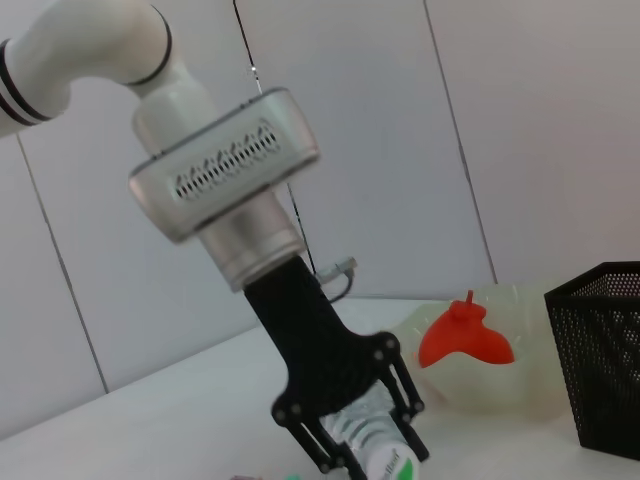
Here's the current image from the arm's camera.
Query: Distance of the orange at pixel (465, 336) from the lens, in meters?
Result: Estimated at 0.55 m.
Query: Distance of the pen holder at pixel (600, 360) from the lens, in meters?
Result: Estimated at 0.38 m.
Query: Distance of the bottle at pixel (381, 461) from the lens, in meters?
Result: Estimated at 0.39 m.
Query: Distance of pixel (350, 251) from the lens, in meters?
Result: Estimated at 1.02 m.
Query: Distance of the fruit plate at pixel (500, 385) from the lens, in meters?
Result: Estimated at 0.47 m.
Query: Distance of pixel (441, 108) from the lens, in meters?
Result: Estimated at 0.78 m.
